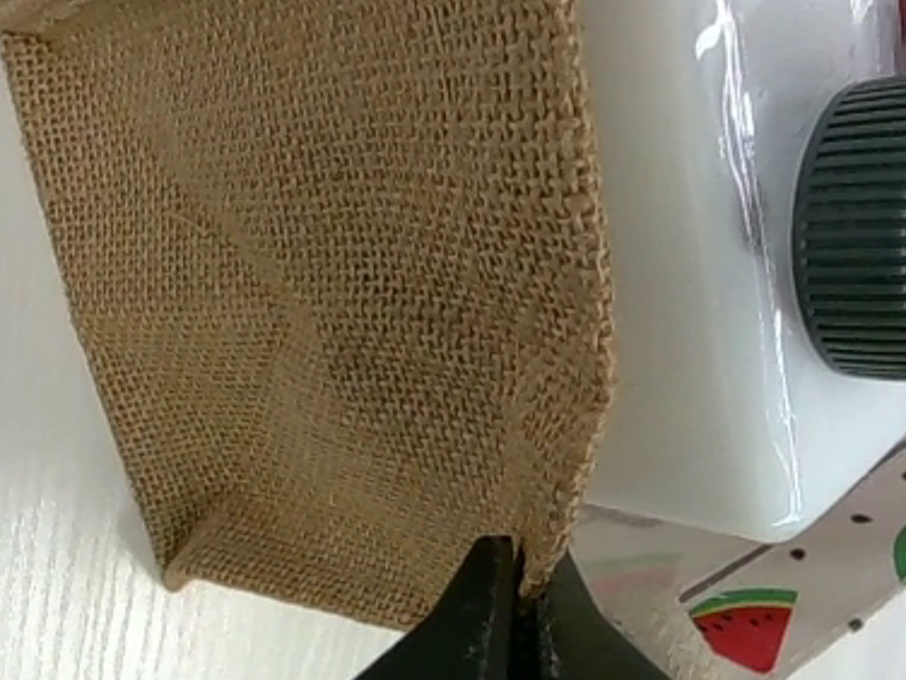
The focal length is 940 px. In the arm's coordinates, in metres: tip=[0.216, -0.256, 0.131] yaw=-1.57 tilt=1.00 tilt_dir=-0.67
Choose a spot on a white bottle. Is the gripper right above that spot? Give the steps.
White bottle: at (728, 39)
Spot straight below the gripper: (198, 468)
Gap right in the picture ≈ -0.010 m, after correcting for the viewing angle (in raw pixels, the point is right of the landing spot)
Gap up in the picture ≈ 0.069 m
Picture right, in the arm's axes = (cos(yaw), sin(yaw)) = (cos(-1.57), sin(-1.57)) = (0.001, -1.000)
Picture up, in the arm's axes = (-sin(yaw), cos(yaw)) = (1.000, 0.001)
Move = gap right × picture right + gap up × picture up = -0.010 × (0.001, -1.000) + 0.069 × (1.000, 0.001) = (0.069, 0.010) m
Goal = tip + move = (0.216, -0.256) + (0.069, 0.010) = (0.285, -0.246) m
Distance to move = √(0.069² + 0.010²) = 0.070 m
Lined up (within 0.02 m)? 0.070 ≥ 0.02, so no
